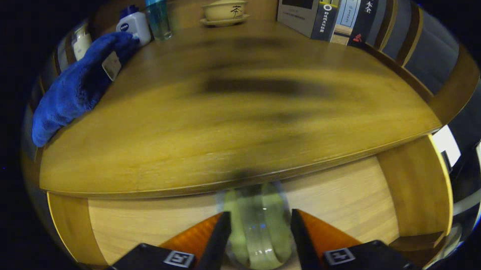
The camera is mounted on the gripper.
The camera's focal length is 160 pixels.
The depth of the point at (310, 27) is 17.7cm.
The camera sees the point at (383, 184) at a depth of 12.7cm.
Of the point at (349, 181) and the point at (327, 229), the one nearer the lens is the point at (327, 229).
From where the picture was taken, the point at (358, 187) is about 13.3cm away.
From the lens, the point at (370, 197) is about 12.3cm away.
Measured point to point, the point at (327, 229) and the point at (310, 27) are 28.7cm apart.
